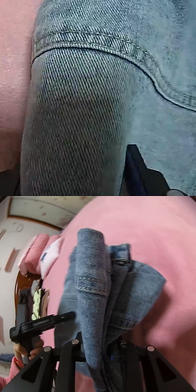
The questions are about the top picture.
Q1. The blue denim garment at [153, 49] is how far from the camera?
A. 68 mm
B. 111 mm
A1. B

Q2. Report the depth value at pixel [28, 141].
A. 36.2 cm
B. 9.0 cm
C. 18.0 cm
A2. B

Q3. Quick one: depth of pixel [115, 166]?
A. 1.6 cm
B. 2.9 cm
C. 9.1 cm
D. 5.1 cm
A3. C

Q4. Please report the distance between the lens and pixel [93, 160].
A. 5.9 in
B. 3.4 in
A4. B

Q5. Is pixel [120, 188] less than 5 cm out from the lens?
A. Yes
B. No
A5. B

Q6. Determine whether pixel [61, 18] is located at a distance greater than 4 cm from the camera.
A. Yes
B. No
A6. A

